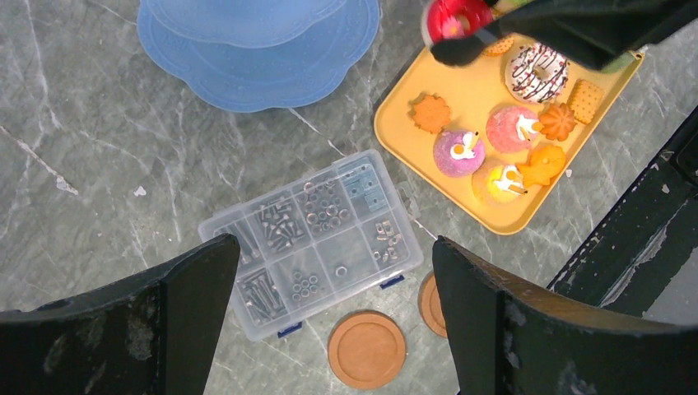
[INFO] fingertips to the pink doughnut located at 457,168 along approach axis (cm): 19.7
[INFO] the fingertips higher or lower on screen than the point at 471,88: lower
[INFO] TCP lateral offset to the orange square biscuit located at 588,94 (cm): right by 29.3
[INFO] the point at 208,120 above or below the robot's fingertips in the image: above
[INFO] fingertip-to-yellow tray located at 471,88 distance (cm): 34.4
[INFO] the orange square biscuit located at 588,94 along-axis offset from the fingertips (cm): 28.9
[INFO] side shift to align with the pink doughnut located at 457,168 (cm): right by 12.5
